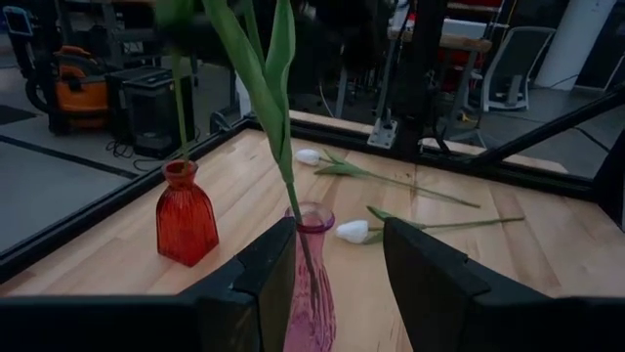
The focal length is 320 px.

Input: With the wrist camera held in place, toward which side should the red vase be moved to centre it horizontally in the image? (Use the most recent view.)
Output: Right.
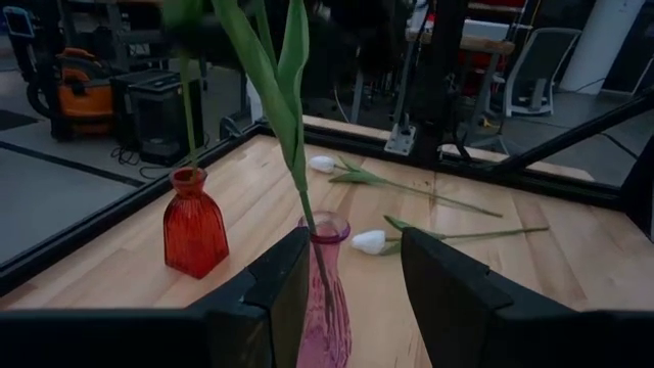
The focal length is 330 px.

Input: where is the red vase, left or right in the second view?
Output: Left.
